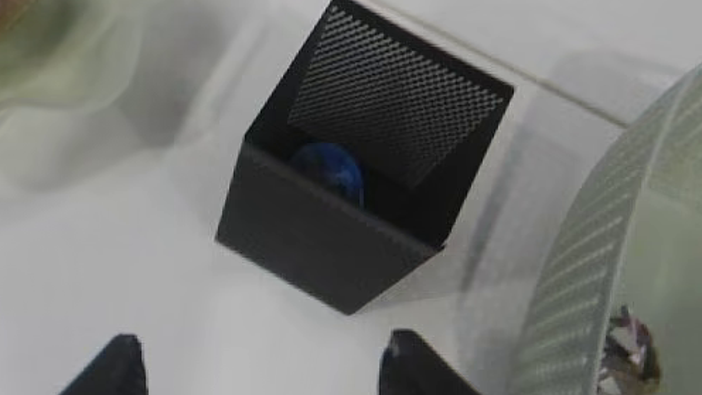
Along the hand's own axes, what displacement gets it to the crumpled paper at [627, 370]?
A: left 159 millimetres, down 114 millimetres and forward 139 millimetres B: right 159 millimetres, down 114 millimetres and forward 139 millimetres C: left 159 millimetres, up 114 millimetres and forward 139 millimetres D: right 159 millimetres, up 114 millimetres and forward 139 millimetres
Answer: B
